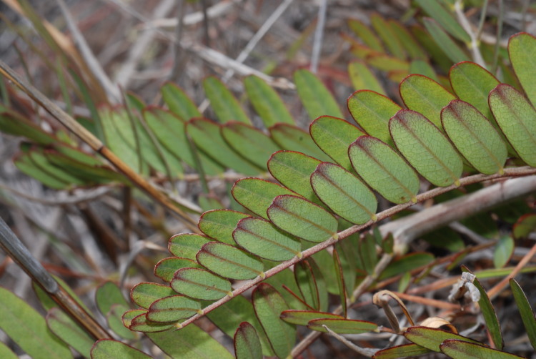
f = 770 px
A grasp on the green leaflet at x=176, y=139 requires a jaw opening of about 8mm.
Relative to the camera, the green leaflet at x=176, y=139 sits at a depth of 178mm.
In real life, the green leaflet at x=176, y=139 is about 22mm long.
